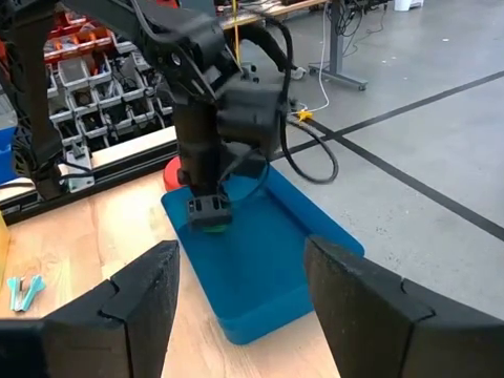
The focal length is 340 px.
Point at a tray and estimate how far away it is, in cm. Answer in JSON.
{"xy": [247, 257], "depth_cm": 49.4}
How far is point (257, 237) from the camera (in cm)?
52.1
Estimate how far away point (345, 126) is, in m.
2.413
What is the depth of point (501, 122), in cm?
211.5
